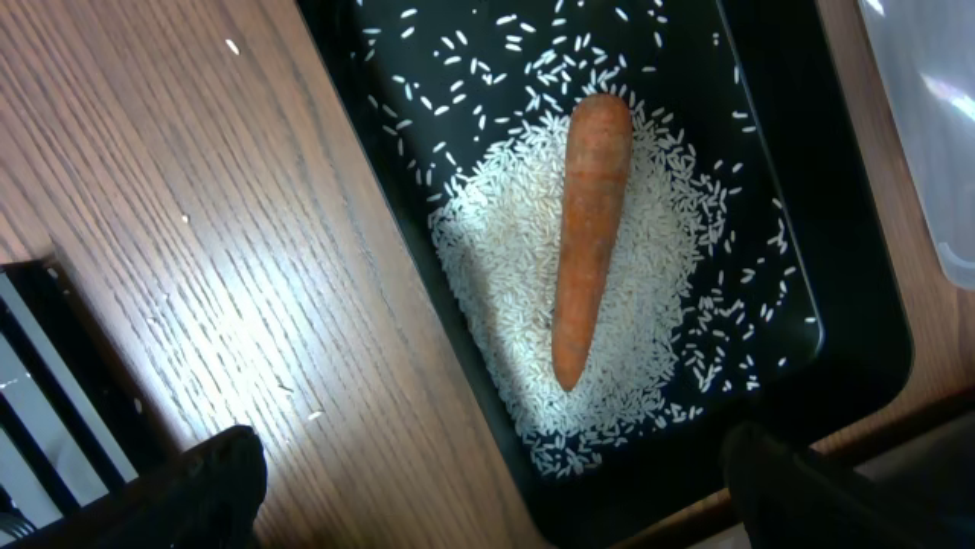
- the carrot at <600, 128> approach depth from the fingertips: 5.4 inches
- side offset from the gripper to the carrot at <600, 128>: 1.8 inches right
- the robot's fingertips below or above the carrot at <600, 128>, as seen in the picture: below
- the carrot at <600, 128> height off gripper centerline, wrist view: 1.4 inches up
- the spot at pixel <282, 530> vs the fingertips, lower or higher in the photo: lower
